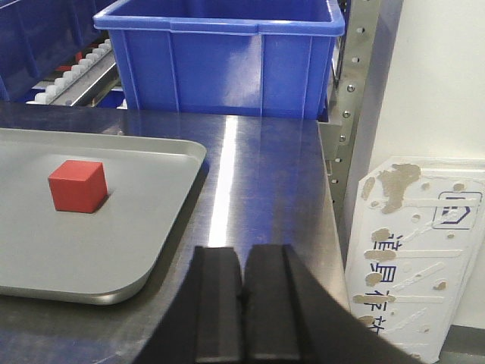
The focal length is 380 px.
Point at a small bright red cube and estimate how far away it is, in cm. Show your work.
Pixel: (78, 182)
Edges: (78, 161), (78, 211)
Size in the image = 211 - 161 = 50 px
Physical size ≈ 4.6 cm
Distance = focal length · physical size / size in the image = 380 · 4.6 / 50 = 35.0 cm
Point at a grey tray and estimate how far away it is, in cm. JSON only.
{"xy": [95, 258], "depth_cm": 29.3}
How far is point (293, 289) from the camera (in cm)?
9.0
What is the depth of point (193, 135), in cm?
50.6
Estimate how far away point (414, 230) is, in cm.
86.3
